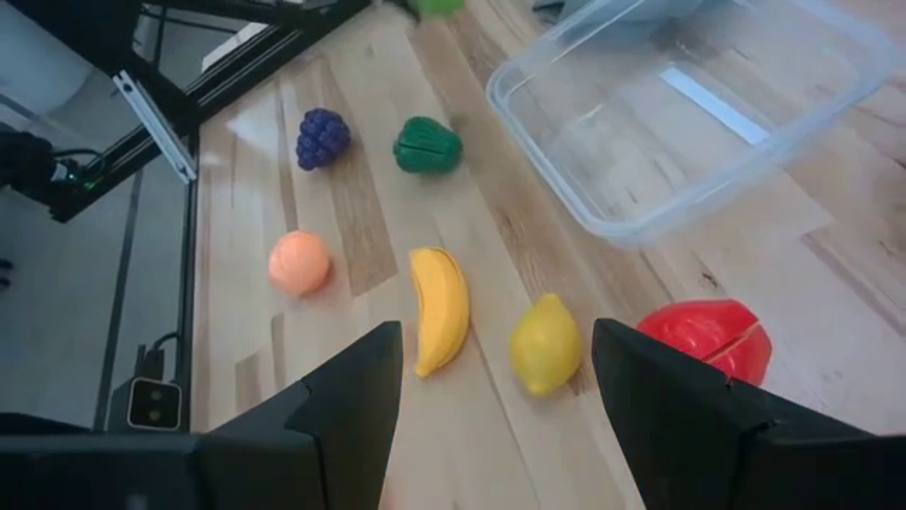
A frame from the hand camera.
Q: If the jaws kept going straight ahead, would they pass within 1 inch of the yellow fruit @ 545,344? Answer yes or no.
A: No.
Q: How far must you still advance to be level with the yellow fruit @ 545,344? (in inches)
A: 5.1 inches.
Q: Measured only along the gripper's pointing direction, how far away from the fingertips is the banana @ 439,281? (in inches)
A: 7.8 inches.
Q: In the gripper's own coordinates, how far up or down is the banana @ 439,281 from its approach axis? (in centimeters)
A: Down 7.1 centimeters.
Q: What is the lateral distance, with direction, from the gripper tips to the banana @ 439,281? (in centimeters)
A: Left 2.2 centimeters.
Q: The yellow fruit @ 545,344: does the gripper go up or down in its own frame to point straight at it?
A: Down.
